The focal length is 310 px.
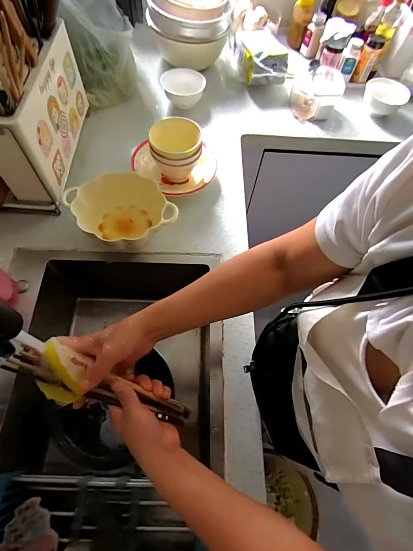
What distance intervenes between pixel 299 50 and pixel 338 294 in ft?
3.843

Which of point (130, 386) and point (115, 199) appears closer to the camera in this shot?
point (130, 386)

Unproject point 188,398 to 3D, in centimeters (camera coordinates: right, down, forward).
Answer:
(-6.6, 44.9, 113.5)

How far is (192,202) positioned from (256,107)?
44.6cm

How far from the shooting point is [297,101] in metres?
0.935

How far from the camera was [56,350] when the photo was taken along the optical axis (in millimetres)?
395

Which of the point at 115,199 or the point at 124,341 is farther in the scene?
the point at 115,199

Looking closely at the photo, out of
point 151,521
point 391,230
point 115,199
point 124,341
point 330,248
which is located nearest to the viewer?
point 391,230

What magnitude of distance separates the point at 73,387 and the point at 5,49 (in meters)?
0.530

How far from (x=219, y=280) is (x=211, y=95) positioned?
2.764ft

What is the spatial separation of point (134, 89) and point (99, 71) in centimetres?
12.2

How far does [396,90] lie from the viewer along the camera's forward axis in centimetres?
93.3

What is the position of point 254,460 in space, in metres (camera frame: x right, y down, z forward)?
(0.080, 0.306, 0.513)

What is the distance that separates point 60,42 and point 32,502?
2.971 feet

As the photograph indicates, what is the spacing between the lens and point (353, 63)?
966mm

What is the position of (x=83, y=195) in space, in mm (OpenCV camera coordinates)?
(-260, -168, 654)

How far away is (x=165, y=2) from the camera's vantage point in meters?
0.865

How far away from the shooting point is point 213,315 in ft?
1.378

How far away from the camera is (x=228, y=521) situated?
1.058ft

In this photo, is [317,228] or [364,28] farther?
[364,28]

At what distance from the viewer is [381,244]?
24.5cm

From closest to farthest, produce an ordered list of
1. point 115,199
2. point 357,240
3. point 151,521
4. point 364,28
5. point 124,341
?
1. point 357,240
2. point 124,341
3. point 151,521
4. point 115,199
5. point 364,28

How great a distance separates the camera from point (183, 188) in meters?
0.749
